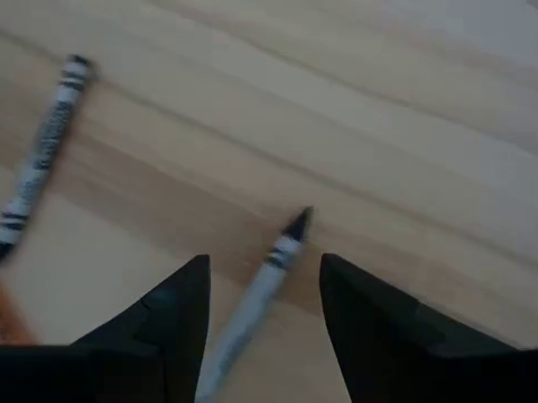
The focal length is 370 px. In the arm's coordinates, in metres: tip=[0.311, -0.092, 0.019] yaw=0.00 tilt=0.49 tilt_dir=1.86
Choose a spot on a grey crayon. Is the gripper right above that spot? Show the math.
Grey crayon: pixel (34, 172)
Where the gripper would land: (271, 261)
Error right in the image ≈ -0.095 m
Error up in the image ≈ 0.035 m
Image right, in the arm's axes = (cos(yaw), sin(yaw)) = (cos(0.00), sin(0.00)) = (1.000, 0.000)
Image up, in the arm's axes = (-sin(yaw), cos(yaw)) = (0.000, 1.000)
Move = error right · image right + error up · image up = -0.095 · (1.000, 0.000) + 0.035 · (0.000, 1.000) = (-0.095, 0.035) m
Target = tip + move = (0.311, -0.092) + (-0.095, 0.035) = (0.216, -0.057) m
Length of the move = √((-0.095)² + 0.035²) = 0.101 m
Lined up (within 0.02 m)? 0.101 ≥ 0.02, so no
